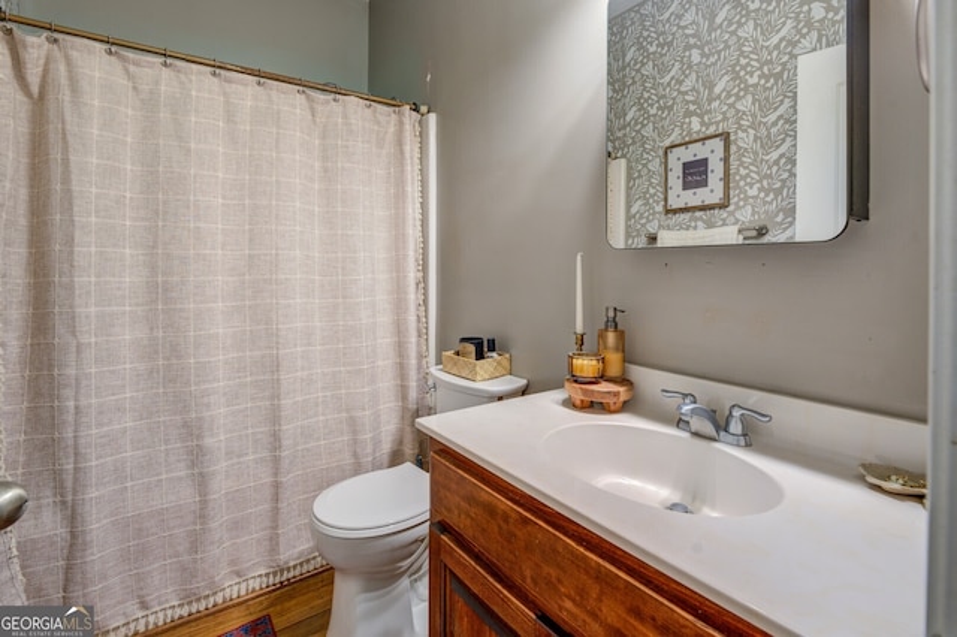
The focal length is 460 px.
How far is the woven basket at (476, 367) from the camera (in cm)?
156.9
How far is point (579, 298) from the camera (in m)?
1.262
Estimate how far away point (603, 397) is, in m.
1.122
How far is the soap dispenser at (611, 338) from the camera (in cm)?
118.7
